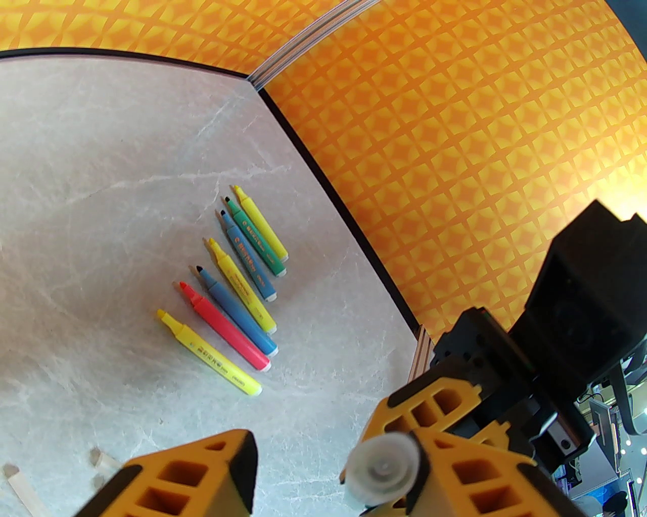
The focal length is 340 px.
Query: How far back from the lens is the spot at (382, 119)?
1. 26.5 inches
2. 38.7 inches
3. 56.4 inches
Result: 1. 26.5 inches
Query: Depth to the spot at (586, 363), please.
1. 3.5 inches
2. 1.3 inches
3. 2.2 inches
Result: 1. 3.5 inches
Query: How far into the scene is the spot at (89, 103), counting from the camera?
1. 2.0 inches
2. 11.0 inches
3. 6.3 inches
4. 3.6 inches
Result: 2. 11.0 inches
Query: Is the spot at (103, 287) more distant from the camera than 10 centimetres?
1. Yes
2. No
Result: 1. Yes
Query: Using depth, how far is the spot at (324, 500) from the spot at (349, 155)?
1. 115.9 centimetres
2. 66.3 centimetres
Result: 2. 66.3 centimetres
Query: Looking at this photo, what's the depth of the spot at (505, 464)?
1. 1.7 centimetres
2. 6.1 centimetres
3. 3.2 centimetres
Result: 2. 6.1 centimetres
